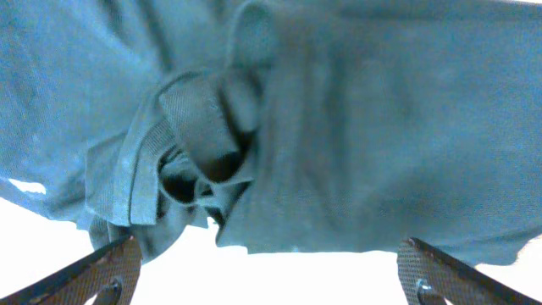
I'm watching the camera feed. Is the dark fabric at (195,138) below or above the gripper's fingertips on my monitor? above
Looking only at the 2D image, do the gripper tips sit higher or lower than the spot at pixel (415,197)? lower
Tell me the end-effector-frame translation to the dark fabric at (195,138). left 3.1cm; up 2.8cm; forward 3.6cm
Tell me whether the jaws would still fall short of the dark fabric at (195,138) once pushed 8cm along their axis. nope
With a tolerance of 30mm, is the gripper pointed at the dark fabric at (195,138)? nope
